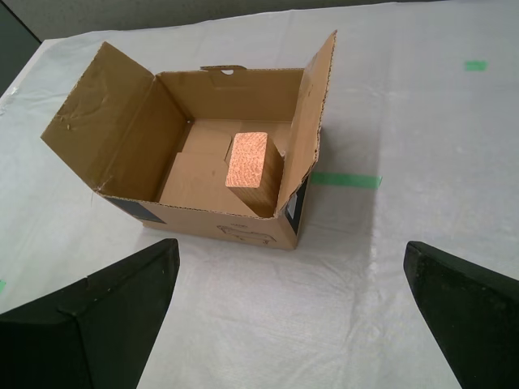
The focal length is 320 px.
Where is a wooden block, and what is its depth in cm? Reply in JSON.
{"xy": [255, 174], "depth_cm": 30.4}
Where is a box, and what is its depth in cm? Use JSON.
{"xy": [144, 137], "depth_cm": 44.5}
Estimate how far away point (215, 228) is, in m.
0.373
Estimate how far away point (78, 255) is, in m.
0.466
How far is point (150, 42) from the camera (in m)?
0.682
